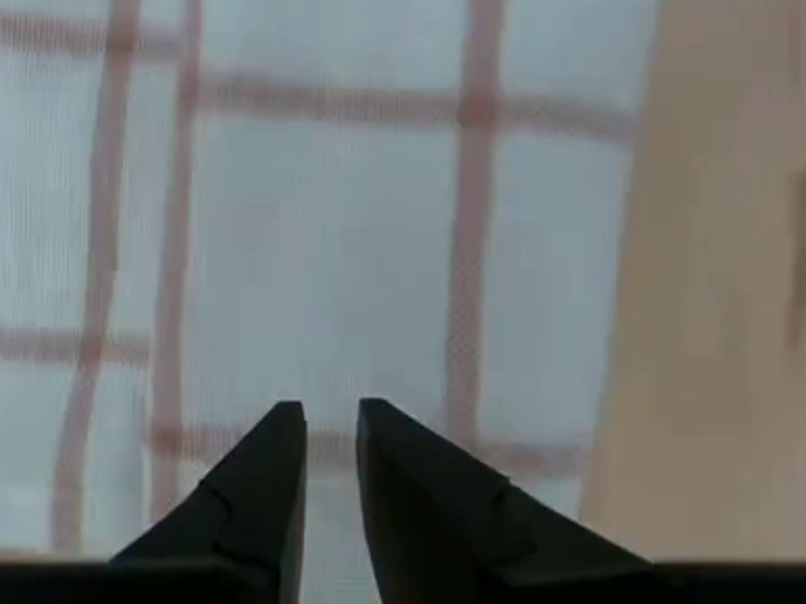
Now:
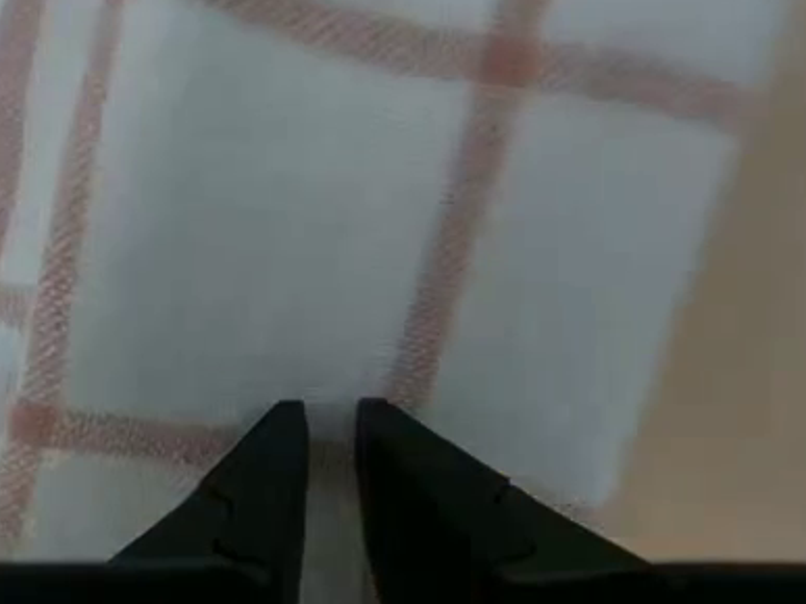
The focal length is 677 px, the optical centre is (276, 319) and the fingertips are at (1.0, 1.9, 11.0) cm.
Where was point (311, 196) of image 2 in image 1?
[353, 242]
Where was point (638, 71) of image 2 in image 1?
[561, 106]
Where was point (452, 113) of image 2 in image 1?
[444, 159]
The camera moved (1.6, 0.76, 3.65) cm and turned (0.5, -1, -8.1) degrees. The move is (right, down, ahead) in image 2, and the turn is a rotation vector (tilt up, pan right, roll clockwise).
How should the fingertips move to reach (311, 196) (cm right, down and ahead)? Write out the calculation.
Match in image 1: (353, 242)
Lens distortion: small
Corrected for the turn = (353, 242) rotated by (-0.5, 1, 8.1) degrees = (375, 260)
Shift in x = 375 - 311 = 64 px
Pixels from centre = 375 - 276 = 99 px
Depth = (focal length · move right - pixels from centre · move ahead) / shift = (677 · 1.6 - 99 · 3.65) / 64 = (1083.2 - 361.35) / 64 = 721.85 / 64 = 11.3 cm
Right of the camera = (x - centre x) · depth / focal length = (311 - 276) · 11.3 / 677 = 0.6 cm
Down from the camera = (y - centre y) · depth / focal length = (196 - 319) · 11.3 / 677 = -2.1 cm
From the fingertips = (right, down, depth) - fingertips = (0.6, -2.1, 11.3) - (1.0, 1.9, 11.0) = (-0.4, -4.0, 0.3) cm
Between the fingers? no
